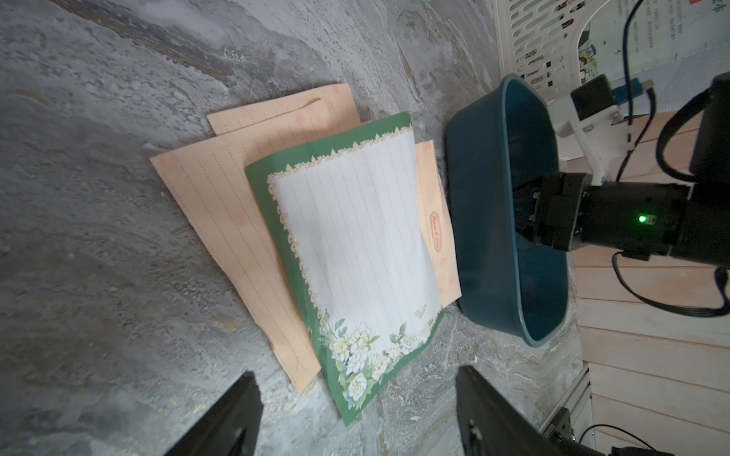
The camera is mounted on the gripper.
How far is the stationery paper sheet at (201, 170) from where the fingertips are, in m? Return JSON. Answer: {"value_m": 0.116}
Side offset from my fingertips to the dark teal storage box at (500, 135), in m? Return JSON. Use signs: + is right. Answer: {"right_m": 0.122}
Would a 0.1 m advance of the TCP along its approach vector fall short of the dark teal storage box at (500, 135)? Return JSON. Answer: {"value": true}
